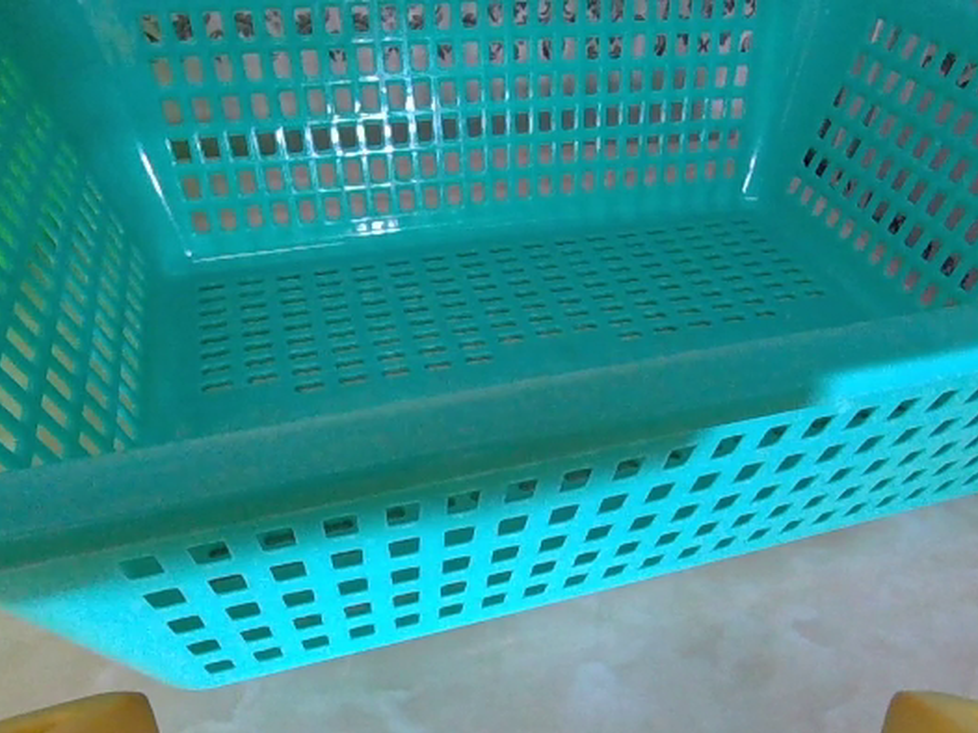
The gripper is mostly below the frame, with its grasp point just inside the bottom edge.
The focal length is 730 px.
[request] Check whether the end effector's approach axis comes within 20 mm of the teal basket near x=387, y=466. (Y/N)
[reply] N
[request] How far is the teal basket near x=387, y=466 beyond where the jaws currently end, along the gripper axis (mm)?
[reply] around 14 mm
